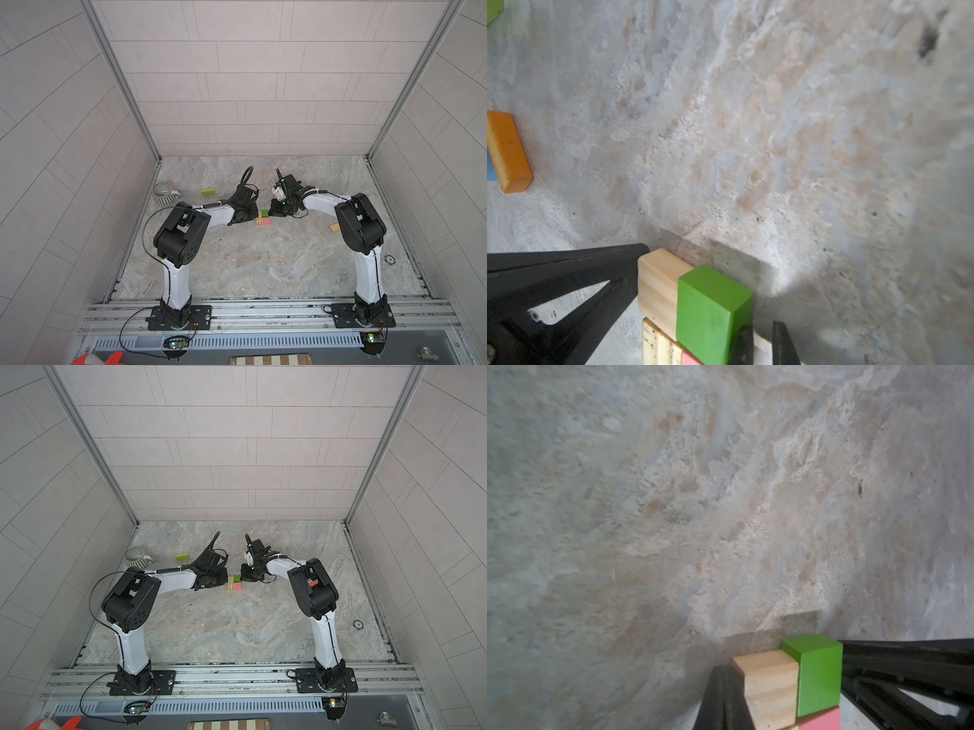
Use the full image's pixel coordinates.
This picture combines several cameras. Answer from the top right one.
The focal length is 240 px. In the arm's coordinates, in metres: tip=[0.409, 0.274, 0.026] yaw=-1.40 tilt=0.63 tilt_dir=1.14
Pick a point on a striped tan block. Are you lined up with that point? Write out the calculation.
Striped tan block: at (661, 355)
Where the gripper would land if lowered straight down: (766, 329)
Offset right in the picture ≈ -0.053 m
Offset up in the picture ≈ -0.022 m
Picture right, in the arm's axes = (cos(yaw), sin(yaw)) = (cos(-1.40), sin(-1.40)) = (0.170, -0.985)
Picture up, in the arm's axes = (-sin(yaw), cos(yaw)) = (0.985, 0.170)
Move = offset right × picture right + offset up × picture up = -0.053 × (0.170, -0.985) + (-0.022) × (0.985, 0.170) = (-0.031, 0.048) m
Goal = tip + move = (0.409, 0.274) + (-0.031, 0.048) = (0.378, 0.322) m
Length of the move = √((-0.031)² + 0.048²) = 0.057 m
Lined up (within 0.02 m)? 0.057 ≥ 0.02, so no
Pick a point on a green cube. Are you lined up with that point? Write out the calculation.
Green cube: at (710, 311)
Where the gripper would land if lowered straight down: (766, 329)
Offset right in the picture ≈ -0.015 m
Offset up in the picture ≈ 0.012 m
Picture right, in the arm's axes = (cos(yaw), sin(yaw)) = (cos(-1.40), sin(-1.40)) = (0.170, -0.985)
Picture up, in the arm's axes = (-sin(yaw), cos(yaw)) = (0.985, 0.170)
Move = offset right × picture right + offset up × picture up = -0.015 × (0.170, -0.985) + 0.012 × (0.985, 0.170) = (0.009, 0.017) m
Goal = tip + move = (0.409, 0.274) + (0.009, 0.017) = (0.418, 0.291) m
Length of the move = √(0.009² + 0.017²) = 0.019 m
Lined up (within 0.02 m)? 0.019 < 0.02, so yes
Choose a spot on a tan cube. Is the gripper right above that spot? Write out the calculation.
Tan cube: at (657, 286)
Where the gripper would land if lowered straight down: (766, 329)
Offset right in the picture ≈ -0.051 m
Offset up in the picture ≈ 0.013 m
Picture right, in the arm's axes = (cos(yaw), sin(yaw)) = (cos(-1.40), sin(-1.40)) = (0.170, -0.985)
Picture up, in the arm's axes = (-sin(yaw), cos(yaw)) = (0.985, 0.170)
Move = offset right × picture right + offset up × picture up = -0.051 × (0.170, -0.985) + 0.013 × (0.985, 0.170) = (0.004, 0.052) m
Goal = tip + move = (0.409, 0.274) + (0.004, 0.052) = (0.413, 0.326) m
Length of the move = √(0.004² + 0.052²) = 0.052 m
Lined up (within 0.02 m)? 0.052 ≥ 0.02, so no
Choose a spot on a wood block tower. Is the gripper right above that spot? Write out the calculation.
Wood block tower: at (688, 326)
Where the gripper would land if lowered straight down: (766, 329)
Offset right in the picture ≈ -0.028 m
Offset up in the picture ≈ 0.002 m
Picture right, in the arm's axes = (cos(yaw), sin(yaw)) = (cos(-1.40), sin(-1.40)) = (0.170, -0.985)
Picture up, in the arm's axes = (-sin(yaw), cos(yaw)) = (0.985, 0.170)
Move = offset right × picture right + offset up × picture up = -0.028 × (0.170, -0.985) + 0.002 × (0.985, 0.170) = (-0.003, 0.028) m
Goal = tip + move = (0.409, 0.274) + (-0.003, 0.028) = (0.406, 0.302) m
Length of the move = √((-0.003)² + 0.028²) = 0.028 m
Lined up (within 0.02 m)? 0.028 ≥ 0.02, so no
